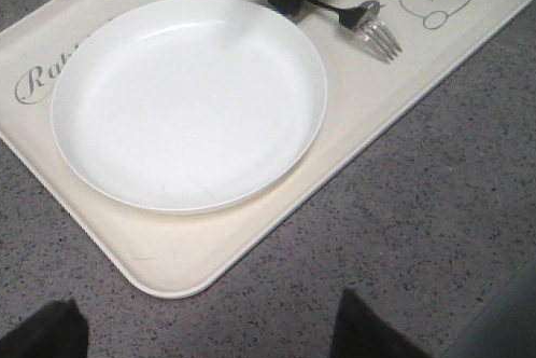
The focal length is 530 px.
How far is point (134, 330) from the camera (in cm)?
29.7
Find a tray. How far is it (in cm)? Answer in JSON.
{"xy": [170, 255], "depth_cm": 31.6}
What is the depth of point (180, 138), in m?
0.355
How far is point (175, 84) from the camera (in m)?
0.379
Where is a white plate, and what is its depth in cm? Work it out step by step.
Location: (192, 100)
Opposite edges: (53, 104), (325, 104)
Span in the image = 325 − 53 = 272 px
Real span ≈ 18.2 cm
Distance = focal length × real span / span in the image = 530 × 18.2 / 272 = 35.5 cm
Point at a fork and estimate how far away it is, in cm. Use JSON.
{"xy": [362, 19], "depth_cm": 37.5}
